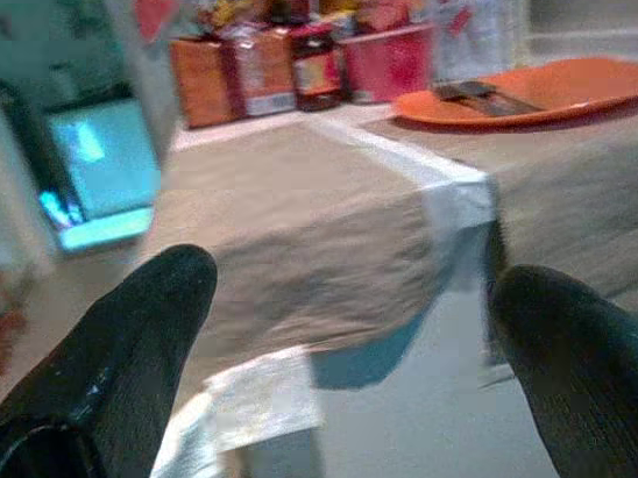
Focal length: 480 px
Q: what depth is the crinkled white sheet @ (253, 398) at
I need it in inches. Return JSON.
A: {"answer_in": 11.9}
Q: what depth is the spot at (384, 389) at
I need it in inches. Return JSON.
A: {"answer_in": 14.7}
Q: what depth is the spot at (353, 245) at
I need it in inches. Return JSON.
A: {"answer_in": 11.5}
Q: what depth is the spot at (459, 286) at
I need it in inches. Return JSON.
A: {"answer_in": 13.8}
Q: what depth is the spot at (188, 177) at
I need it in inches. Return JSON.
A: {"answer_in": 16.4}
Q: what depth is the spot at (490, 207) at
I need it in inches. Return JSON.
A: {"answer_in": 12.2}
